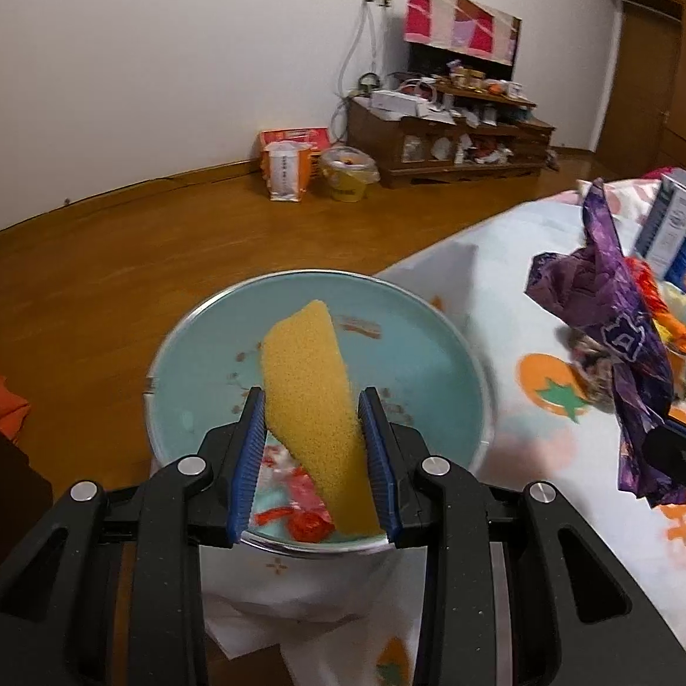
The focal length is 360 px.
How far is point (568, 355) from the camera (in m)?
0.221
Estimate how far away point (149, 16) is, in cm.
114.5
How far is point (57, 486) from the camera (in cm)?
66.9
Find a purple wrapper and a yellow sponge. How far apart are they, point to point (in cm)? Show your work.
Purple wrapper: at (590, 290), depth ≈ 10.7 cm
Yellow sponge: at (308, 395), depth ≈ 11.7 cm
Gap across the image ≈ 11.2 cm
Depth gap = 11.7 - 10.7 = 1.0 cm
Total distance = √(gap across the image² + depth gap²) = √(11.2² + 1.0²) = 11.2 cm
